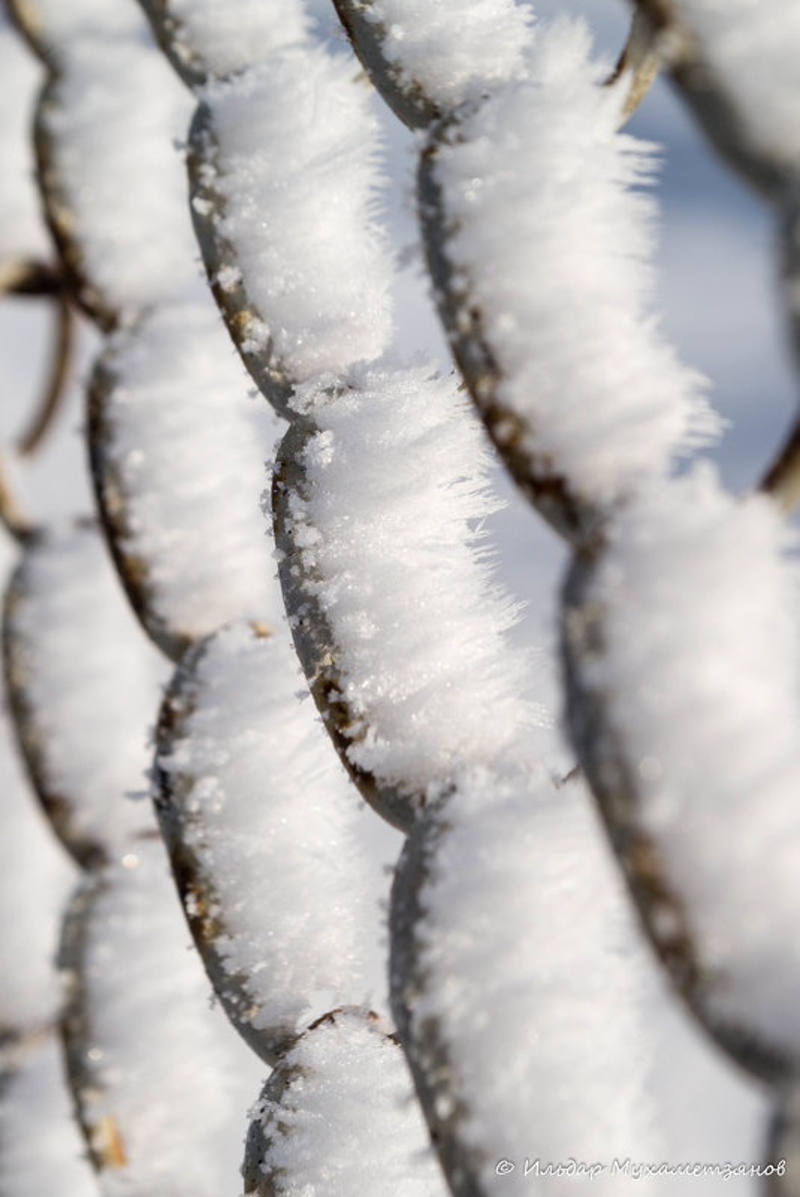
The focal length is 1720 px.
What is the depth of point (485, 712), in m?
0.224
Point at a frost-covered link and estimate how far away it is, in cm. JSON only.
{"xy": [555, 286], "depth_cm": 19.0}
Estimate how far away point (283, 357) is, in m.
0.242
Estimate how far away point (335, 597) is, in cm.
22.8
